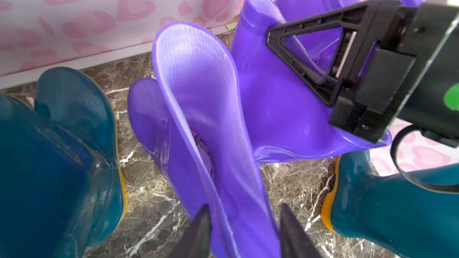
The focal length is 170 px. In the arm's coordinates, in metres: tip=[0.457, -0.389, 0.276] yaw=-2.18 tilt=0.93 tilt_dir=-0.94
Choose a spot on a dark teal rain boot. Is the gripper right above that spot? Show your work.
Dark teal rain boot: at (441, 230)
Going straight down, the gripper lands at: (187, 198)
Offset right in the picture ≈ 0.311 m
Offset up in the picture ≈ -0.037 m
Picture right, in the arm's axes = (cos(yaw), sin(yaw)) = (cos(-2.18), sin(-2.18)) = (-0.572, -0.820)
Picture up, in the arm's axes = (-sin(yaw), cos(yaw)) = (0.820, -0.572)
Move = offset right × picture right + offset up × picture up = 0.311 × (-0.572, -0.820) + (-0.037) × (0.820, -0.572) = (-0.208, -0.234) m
New position = tip + move = (0.457, -0.389) + (-0.208, -0.234) = (0.249, -0.623) m
Distance to move = √((-0.208)² + (-0.234)²) = 0.313 m
Lined up (within 0.02 m)? 0.313 ≥ 0.02, so no
